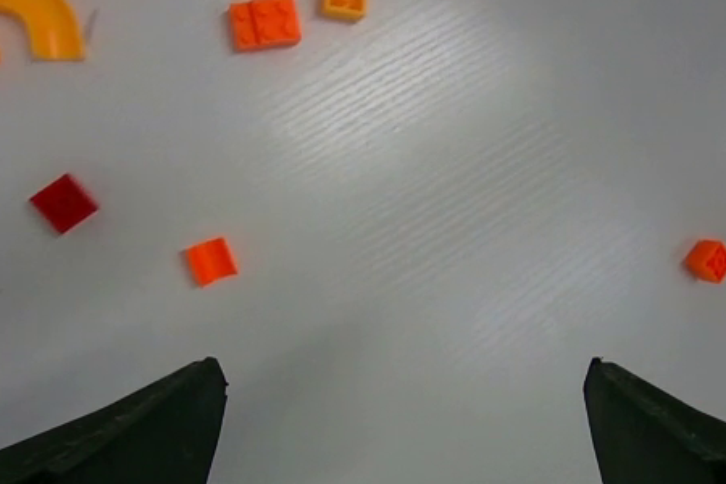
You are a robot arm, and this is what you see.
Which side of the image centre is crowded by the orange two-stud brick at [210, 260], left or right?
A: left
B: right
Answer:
A
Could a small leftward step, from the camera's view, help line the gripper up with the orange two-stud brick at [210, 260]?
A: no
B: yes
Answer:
B
